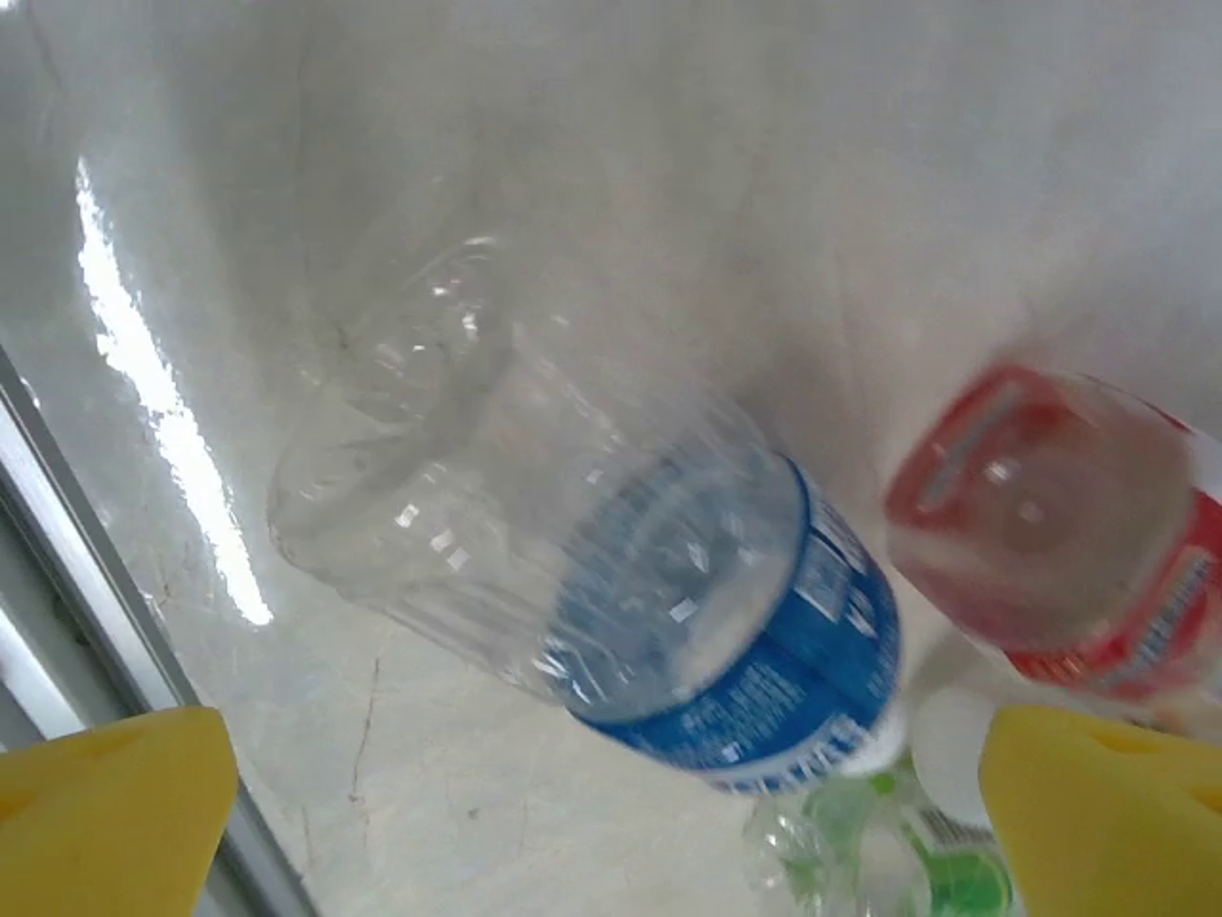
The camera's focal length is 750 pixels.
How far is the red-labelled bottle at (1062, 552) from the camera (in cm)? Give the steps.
Real size ≈ 6.2 cm
Edges: (1012, 665), (1133, 397)
Size in pixels = sqrt((1133 - 1012)^2 + (665 - 397)^2) = 294 px
Depth = focal length * real size / size in pixels = 750 * 6.2 / 294 = 15.8 cm
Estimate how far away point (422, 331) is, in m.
0.145
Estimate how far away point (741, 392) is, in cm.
17.3
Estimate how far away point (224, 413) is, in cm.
14.2
